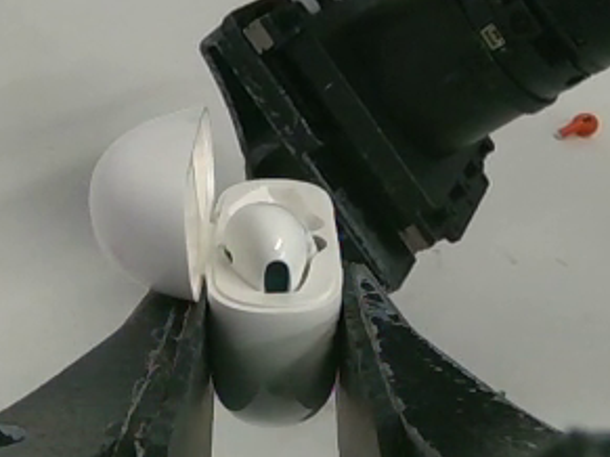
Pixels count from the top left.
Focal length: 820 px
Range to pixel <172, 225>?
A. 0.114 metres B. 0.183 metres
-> A
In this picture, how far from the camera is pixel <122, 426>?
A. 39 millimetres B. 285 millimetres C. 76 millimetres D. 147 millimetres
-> C
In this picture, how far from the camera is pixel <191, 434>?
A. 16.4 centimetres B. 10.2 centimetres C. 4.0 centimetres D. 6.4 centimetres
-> B
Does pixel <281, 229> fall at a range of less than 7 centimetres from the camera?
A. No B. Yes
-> A
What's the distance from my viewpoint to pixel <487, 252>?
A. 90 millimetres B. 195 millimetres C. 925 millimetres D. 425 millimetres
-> D
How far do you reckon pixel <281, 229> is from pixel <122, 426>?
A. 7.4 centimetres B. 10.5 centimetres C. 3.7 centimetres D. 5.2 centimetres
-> D
